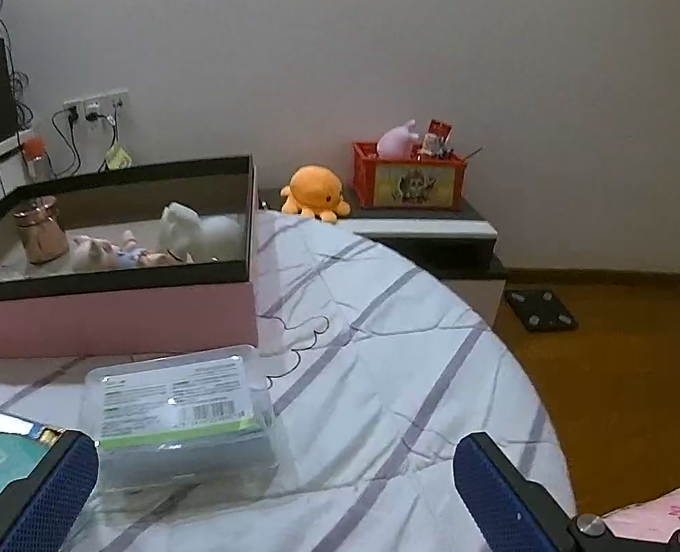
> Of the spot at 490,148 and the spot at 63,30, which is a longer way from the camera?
the spot at 490,148
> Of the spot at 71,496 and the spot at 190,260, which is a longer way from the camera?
the spot at 190,260
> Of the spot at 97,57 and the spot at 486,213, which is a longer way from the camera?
the spot at 486,213
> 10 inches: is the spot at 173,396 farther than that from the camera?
no
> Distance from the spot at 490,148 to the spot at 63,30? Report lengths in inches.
59 inches
